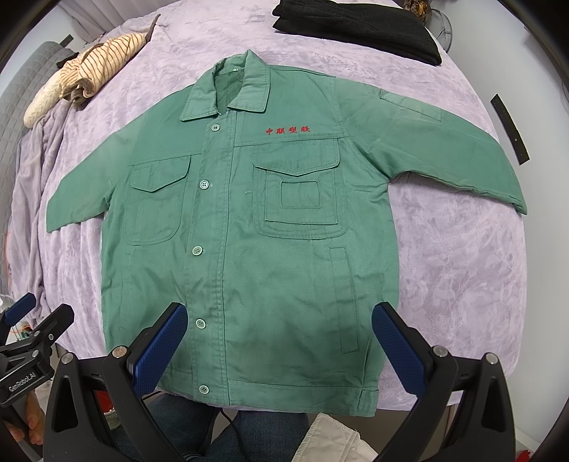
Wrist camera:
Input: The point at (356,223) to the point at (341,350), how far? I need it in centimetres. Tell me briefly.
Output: ~16.0 cm
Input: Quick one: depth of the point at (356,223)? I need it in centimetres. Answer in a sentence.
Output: It's roughly 26.6 cm from the lens.
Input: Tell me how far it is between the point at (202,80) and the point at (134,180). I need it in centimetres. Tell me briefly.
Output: Around 23.6 cm, point to point.
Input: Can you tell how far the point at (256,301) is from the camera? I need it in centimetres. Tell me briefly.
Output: Approximately 27.0 cm.
